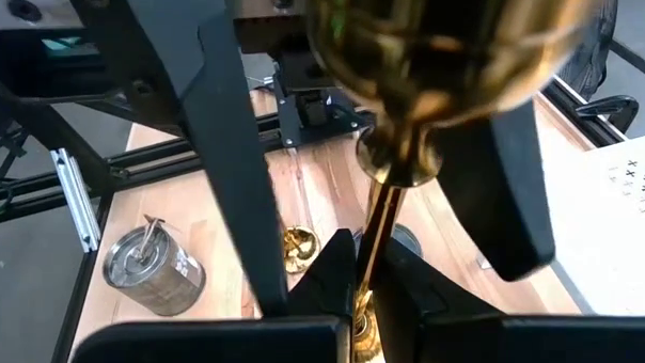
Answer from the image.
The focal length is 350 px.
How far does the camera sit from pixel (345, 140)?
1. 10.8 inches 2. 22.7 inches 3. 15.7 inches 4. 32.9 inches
2
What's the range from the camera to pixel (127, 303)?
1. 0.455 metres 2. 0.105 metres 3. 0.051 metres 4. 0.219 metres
1
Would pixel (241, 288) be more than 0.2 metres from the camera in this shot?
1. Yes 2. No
1
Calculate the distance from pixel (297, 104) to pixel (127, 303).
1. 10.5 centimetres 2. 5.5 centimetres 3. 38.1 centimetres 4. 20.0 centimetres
3
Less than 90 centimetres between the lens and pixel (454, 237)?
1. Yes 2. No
1
